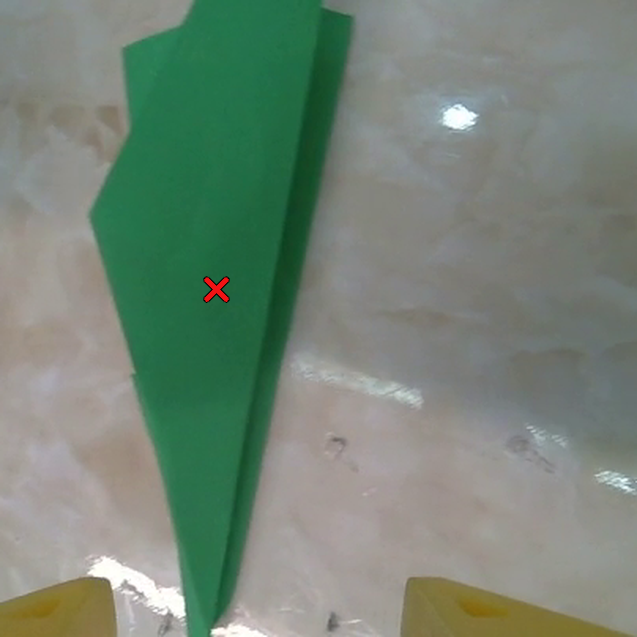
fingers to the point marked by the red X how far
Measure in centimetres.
12.8
